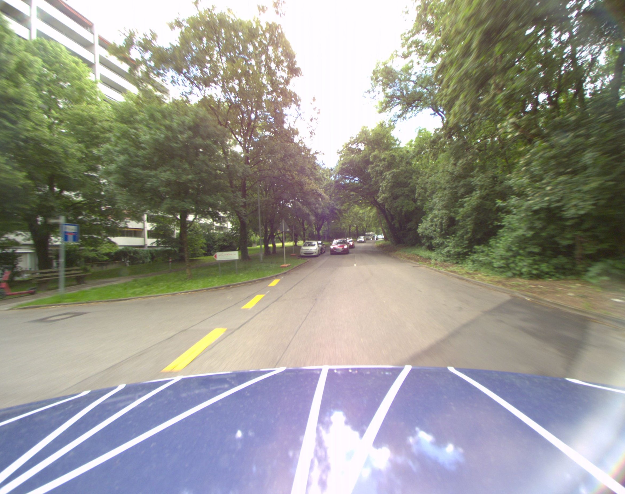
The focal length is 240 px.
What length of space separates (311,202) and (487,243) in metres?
16.2

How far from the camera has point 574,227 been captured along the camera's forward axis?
6.14 metres

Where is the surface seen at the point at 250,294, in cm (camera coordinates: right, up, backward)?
(-209, -163, -847)

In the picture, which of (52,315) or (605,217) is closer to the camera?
(605,217)

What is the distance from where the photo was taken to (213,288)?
31.6 feet

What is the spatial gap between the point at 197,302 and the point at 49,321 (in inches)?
129

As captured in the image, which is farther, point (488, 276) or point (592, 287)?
point (488, 276)

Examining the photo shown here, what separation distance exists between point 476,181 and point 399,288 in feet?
21.2

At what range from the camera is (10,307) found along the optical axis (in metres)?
8.81

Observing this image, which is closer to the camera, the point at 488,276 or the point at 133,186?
the point at 488,276

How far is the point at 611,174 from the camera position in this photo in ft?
19.8

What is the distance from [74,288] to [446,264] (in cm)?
1883

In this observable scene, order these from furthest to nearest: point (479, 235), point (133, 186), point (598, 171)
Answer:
point (479, 235)
point (133, 186)
point (598, 171)

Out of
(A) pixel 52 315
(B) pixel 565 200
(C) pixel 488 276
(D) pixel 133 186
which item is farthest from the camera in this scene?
(D) pixel 133 186

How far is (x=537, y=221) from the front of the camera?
22.7 feet

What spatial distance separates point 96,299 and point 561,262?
49.5 feet

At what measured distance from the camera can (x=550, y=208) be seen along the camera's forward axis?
6.58 meters

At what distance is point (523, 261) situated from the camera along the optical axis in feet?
24.9

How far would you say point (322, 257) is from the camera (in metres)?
22.6

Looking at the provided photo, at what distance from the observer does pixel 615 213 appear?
5212mm

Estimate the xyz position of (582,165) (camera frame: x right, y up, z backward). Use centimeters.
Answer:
(709, 214, -598)

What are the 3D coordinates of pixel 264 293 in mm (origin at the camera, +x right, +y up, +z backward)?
(-1646, -1613, -8631)

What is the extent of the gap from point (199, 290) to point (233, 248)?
35.6m
